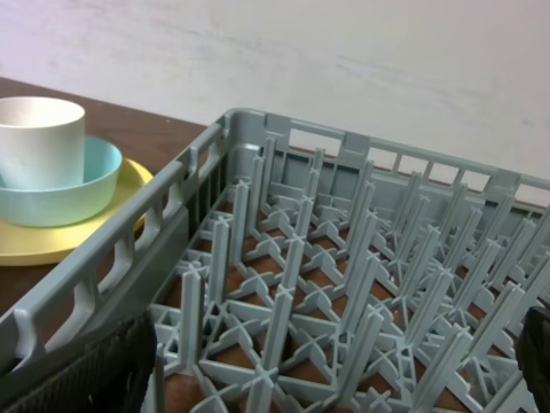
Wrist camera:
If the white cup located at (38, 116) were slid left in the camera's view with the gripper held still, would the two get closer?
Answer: no
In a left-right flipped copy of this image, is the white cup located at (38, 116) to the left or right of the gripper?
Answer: right
